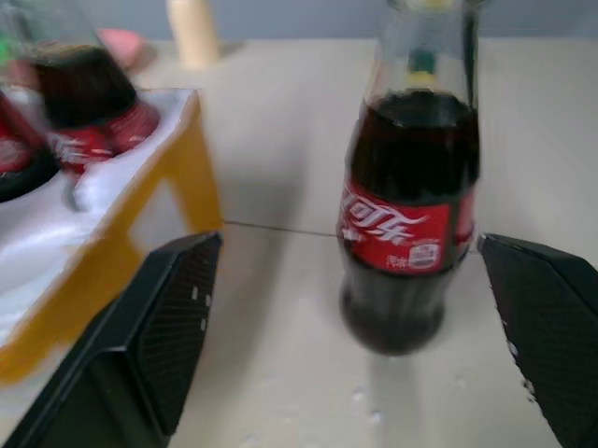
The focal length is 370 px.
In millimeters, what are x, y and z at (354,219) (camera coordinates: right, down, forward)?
(26, -2, 159)

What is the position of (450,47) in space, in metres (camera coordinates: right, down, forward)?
(0.051, -0.058, 0.119)

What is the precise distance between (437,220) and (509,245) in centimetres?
5.8

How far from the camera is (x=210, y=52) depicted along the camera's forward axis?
52.6cm

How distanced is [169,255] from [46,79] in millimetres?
146

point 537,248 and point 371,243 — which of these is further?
point 371,243

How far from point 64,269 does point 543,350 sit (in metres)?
0.141

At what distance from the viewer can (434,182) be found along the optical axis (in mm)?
137

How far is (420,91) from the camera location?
0.424ft

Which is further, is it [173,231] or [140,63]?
[140,63]

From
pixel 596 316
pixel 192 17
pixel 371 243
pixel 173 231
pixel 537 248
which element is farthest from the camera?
pixel 192 17

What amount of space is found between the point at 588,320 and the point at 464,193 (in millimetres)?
88

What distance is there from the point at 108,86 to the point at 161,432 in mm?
163

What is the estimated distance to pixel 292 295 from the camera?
0.237 m

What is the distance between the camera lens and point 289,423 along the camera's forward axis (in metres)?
0.185

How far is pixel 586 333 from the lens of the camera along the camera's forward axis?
0.062 m

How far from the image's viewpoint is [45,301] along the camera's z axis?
118 mm

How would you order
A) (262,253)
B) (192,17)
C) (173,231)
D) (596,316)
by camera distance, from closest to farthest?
(596,316)
(173,231)
(262,253)
(192,17)

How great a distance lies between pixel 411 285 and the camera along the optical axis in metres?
0.168

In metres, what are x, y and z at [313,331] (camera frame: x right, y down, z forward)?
(0.011, 0.064, 0.218)

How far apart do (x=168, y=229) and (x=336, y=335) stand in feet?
0.371

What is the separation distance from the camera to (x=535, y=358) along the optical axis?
0.249 feet

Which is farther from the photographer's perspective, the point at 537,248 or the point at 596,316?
the point at 537,248
